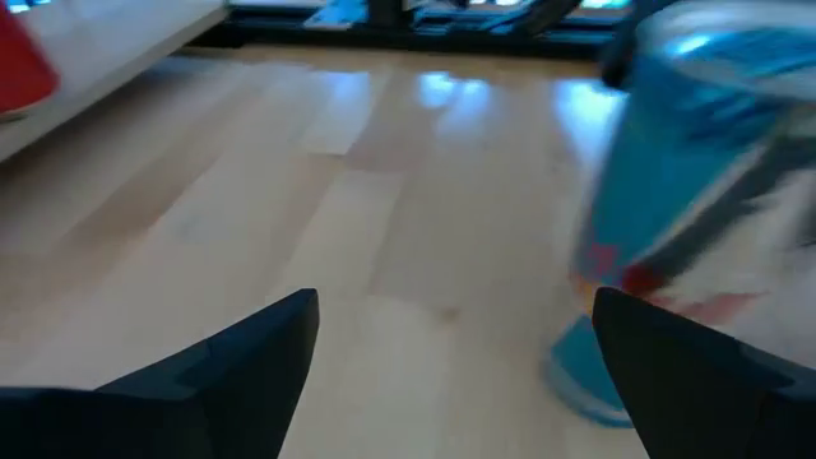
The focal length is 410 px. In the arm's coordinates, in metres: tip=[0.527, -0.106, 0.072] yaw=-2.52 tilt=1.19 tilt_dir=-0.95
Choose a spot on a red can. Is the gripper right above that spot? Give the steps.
Red can: at (29, 78)
Going straight down, the gripper lands at: (439, 426)
Error right in the image: about -0.238 m
Error up in the image: about 0.176 m
Image right, in the arm's axes = (cos(yaw), sin(yaw)) = (cos(-2.52), sin(-2.52)) = (-0.813, -0.582)
Image up, in the arm's axes = (-sin(yaw), cos(yaw)) = (0.582, -0.813)
Move = error right * image right + error up * image up = -0.238 * (-0.813, -0.582) + 0.176 * (0.582, -0.813) = (0.296, -0.005) m
New position = tip + move = (0.527, -0.106) + (0.296, -0.005) = (0.823, -0.111) m
Distance to move = sqrt(0.296^2 + (-0.005)^2) = 0.296 m
Lined up (within 0.02 m)? 0.296 >= 0.02, so no
